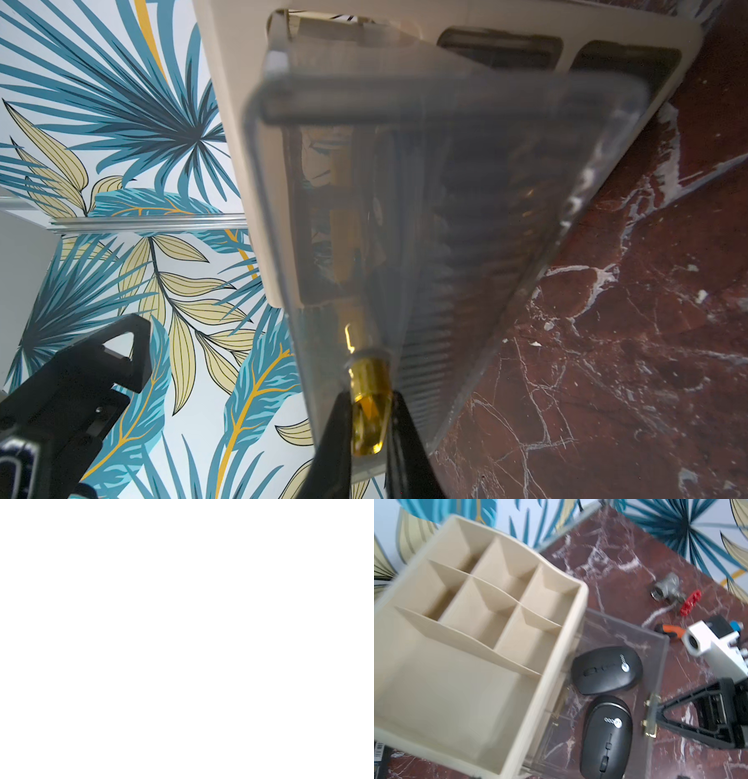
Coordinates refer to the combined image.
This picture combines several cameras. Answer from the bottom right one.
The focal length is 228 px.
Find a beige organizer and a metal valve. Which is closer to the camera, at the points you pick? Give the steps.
Beige organizer: pixel (449, 681), depth ≈ 23.0 cm
Metal valve: pixel (668, 587), depth ≈ 54.7 cm
Comparison: 23.0 < 54.7
Closer to the camera: beige organizer
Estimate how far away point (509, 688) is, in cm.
23.0
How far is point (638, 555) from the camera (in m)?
0.63
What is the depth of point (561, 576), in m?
0.25
